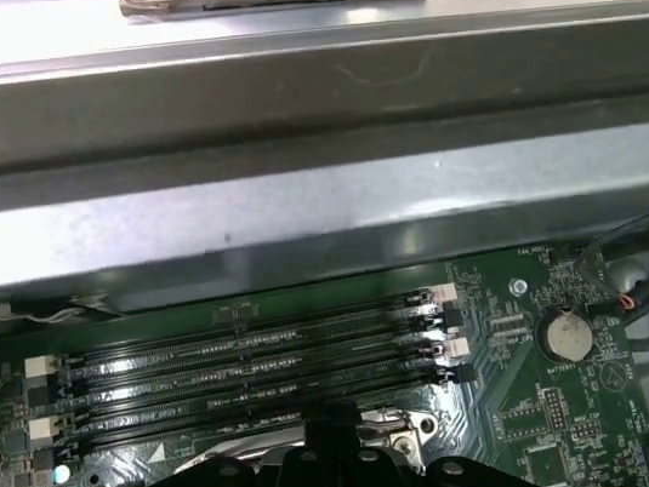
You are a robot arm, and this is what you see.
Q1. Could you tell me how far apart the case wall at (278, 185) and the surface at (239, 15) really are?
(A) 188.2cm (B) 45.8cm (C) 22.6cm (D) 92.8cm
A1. C

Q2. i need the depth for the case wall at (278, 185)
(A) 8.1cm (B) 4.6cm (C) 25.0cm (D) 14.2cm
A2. B

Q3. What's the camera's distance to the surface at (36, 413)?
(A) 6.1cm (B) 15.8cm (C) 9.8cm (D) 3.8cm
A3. B

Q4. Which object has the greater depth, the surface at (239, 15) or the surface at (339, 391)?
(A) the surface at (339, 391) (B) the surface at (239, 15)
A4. B

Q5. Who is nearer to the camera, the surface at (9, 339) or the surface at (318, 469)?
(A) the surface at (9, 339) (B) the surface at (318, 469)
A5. B

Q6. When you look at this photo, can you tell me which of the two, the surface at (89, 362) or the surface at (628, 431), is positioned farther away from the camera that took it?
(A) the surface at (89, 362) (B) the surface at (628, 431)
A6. B

